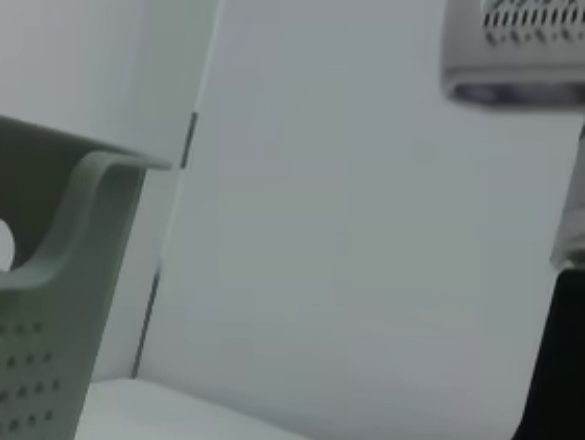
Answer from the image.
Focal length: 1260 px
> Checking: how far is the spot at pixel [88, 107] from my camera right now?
814 mm.
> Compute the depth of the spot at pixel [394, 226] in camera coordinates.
906 mm.
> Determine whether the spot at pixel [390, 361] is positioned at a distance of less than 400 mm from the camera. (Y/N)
N.
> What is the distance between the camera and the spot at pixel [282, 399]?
936 mm.
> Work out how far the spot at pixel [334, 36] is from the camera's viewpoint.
916 mm.
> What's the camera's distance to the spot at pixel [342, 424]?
922 mm.
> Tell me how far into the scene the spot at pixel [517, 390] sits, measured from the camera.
882 mm.
